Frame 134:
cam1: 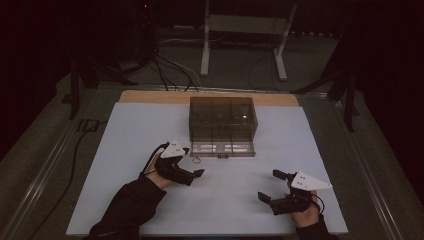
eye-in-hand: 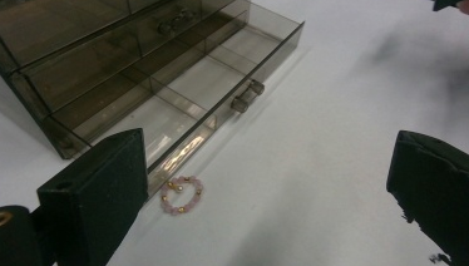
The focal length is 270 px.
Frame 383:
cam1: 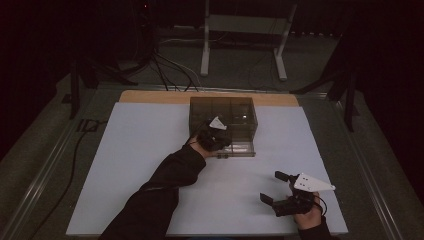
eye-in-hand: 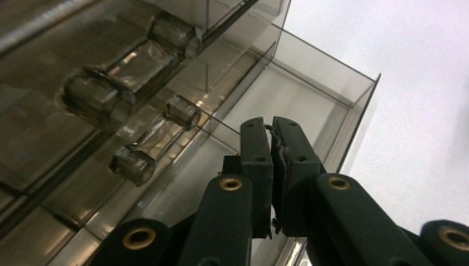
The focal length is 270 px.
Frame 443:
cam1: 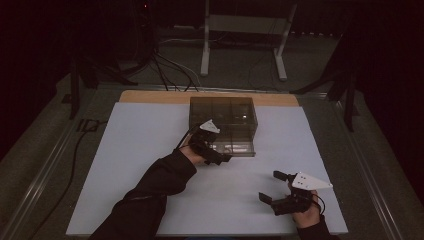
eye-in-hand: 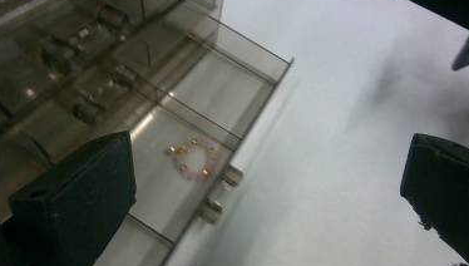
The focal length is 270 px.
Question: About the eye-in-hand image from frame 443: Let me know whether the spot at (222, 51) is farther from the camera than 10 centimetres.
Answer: Yep.

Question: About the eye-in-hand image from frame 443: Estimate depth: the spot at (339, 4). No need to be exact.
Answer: Approximately 30 centimetres.

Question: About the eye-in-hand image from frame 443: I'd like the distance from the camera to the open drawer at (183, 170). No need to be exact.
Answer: Approximately 17 centimetres.

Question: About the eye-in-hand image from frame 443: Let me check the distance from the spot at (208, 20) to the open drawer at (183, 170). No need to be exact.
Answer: Approximately 11 centimetres.

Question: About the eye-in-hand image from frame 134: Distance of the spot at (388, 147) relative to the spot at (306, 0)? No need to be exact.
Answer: Approximately 24 centimetres.

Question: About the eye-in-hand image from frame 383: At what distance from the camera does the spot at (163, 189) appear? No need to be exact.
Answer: Approximately 13 centimetres.

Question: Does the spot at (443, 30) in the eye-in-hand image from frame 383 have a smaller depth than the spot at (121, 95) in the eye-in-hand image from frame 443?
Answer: Nope.

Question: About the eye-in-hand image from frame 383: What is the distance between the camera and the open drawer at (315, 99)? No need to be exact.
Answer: Approximately 18 centimetres.

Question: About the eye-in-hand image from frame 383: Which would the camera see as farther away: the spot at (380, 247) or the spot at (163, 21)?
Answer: The spot at (163, 21).

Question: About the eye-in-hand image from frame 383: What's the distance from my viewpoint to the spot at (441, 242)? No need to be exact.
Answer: Approximately 4 centimetres.

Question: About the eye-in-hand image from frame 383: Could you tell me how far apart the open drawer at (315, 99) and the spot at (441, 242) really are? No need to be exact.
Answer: Approximately 15 centimetres.

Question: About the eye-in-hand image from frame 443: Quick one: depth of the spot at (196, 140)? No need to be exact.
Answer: Approximately 18 centimetres.

